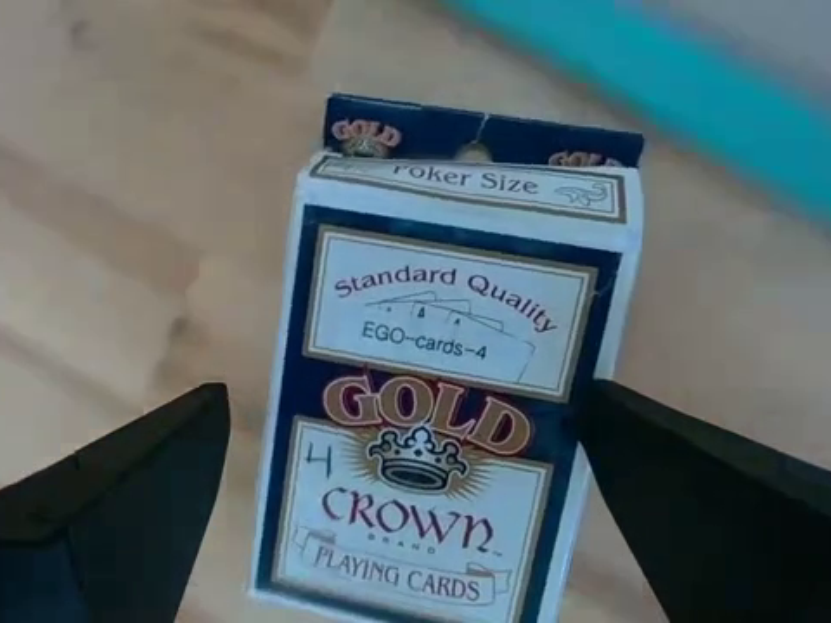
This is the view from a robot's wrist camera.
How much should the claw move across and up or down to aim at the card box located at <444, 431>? Roughly 0.004 m to the right and 0.000 m down.
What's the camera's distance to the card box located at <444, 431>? Estimated at 0.102 m.
